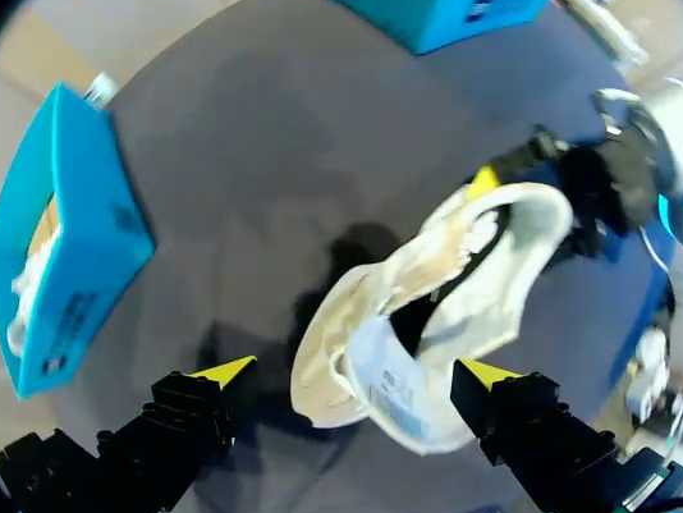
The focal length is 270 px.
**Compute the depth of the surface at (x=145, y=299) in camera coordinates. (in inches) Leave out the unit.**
10.4

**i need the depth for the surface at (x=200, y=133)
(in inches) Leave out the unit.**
10.9

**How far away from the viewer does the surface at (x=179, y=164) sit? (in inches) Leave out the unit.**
10.8

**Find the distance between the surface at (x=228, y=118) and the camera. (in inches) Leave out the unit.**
10.9

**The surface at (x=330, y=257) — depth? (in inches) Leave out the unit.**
10.5

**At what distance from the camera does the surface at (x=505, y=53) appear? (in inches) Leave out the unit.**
11.1

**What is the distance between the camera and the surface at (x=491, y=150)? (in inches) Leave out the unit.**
10.7

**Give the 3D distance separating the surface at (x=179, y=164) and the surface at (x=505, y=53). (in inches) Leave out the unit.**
20.0

